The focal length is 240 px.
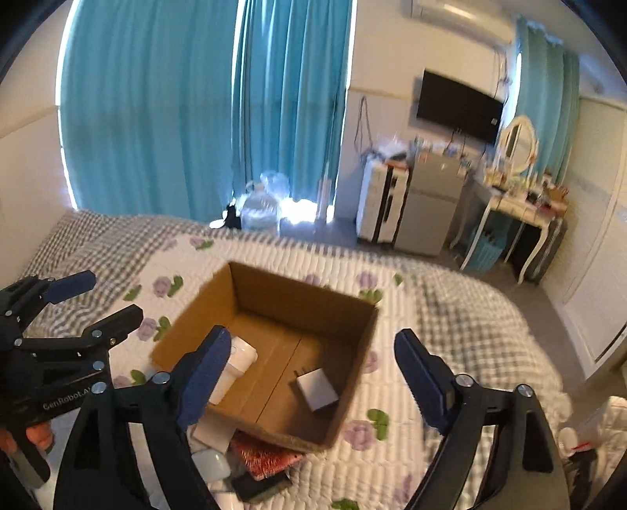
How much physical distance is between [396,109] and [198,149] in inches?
58.90

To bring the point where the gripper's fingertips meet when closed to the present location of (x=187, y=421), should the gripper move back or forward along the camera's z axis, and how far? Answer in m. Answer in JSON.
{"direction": "back", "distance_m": 0.066}

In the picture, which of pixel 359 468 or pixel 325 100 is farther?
pixel 325 100

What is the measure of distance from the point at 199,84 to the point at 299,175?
118.2 cm

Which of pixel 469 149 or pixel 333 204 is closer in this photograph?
pixel 469 149

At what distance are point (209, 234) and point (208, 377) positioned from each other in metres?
0.509

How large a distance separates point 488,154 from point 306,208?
1736mm

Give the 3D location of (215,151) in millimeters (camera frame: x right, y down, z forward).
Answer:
(-760, -870, 1622)

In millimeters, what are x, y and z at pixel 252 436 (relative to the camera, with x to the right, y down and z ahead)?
(-78, 220, 245)

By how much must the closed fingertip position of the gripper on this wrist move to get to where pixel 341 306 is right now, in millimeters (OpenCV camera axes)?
(36, 20, 190)

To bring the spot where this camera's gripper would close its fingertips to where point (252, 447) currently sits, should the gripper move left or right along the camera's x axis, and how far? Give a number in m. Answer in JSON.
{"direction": "left", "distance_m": 0.076}

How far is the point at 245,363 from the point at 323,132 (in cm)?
197.2

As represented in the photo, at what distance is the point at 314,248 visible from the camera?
53.3 cm

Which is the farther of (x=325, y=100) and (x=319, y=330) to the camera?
(x=325, y=100)

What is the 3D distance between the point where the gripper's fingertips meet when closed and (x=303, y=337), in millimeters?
253

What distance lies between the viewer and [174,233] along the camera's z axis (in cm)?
51.7

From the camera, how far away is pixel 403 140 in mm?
1617

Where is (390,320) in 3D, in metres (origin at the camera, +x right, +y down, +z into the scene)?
(0.135, 0.099, 0.404)

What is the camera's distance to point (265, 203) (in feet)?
5.009

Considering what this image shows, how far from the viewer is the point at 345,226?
6.856 feet

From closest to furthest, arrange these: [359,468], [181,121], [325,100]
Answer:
[359,468] → [181,121] → [325,100]

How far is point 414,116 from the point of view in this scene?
1.508 metres

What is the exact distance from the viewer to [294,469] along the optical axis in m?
0.226

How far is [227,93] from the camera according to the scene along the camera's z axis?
4.950ft

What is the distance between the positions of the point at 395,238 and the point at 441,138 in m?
0.919

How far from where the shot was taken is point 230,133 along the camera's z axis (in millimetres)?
1764

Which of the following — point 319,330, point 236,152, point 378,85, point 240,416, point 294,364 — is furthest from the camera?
point 236,152
